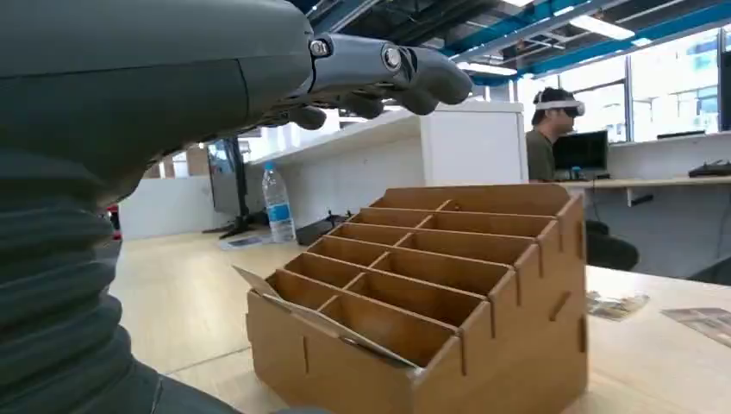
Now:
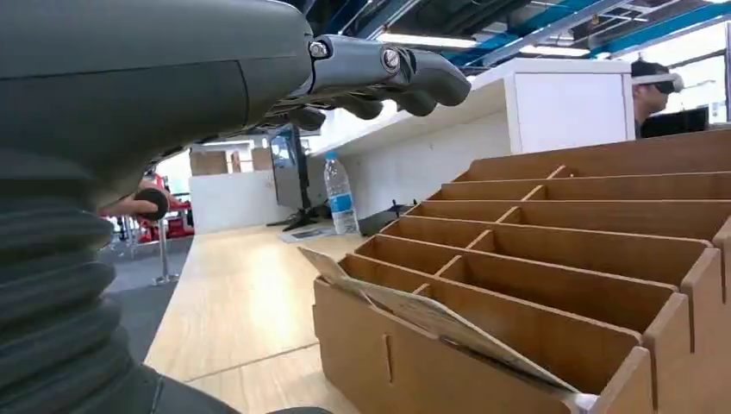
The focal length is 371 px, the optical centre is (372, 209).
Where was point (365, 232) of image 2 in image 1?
[301, 241]
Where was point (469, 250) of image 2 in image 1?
[370, 268]
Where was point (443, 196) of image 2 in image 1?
[360, 219]
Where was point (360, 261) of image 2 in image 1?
[287, 276]
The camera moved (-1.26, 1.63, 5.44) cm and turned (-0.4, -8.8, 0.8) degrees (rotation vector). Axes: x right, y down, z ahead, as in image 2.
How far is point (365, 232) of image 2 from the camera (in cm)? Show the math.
Match in image 1: (301, 241)
Lens distortion: small
Without the rotation = (301, 241) rotated by (0.4, 8.8, -0.8) degrees = (359, 238)
Disparity in x = 359 - 365 = -6 px, too small to triangulate
Depth ~ 84.4 cm
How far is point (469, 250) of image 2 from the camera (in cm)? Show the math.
Match in image 1: (370, 268)
Lens distortion: small
Without the rotation = (370, 268) rotated by (0.4, 8.8, -0.8) degrees = (428, 266)
Disparity in x = 428 - 469 = -41 px
Pixels from centre = 428 - 372 = 56 px
Depth = (focal length * move right - pixels from centre * move ahead) / disparity = (371 * (-1.26) - 56 * 5.44) / (-41) = (-467.46 - 304.64) / (-41) = -772.1 / (-41) = 18.8 cm
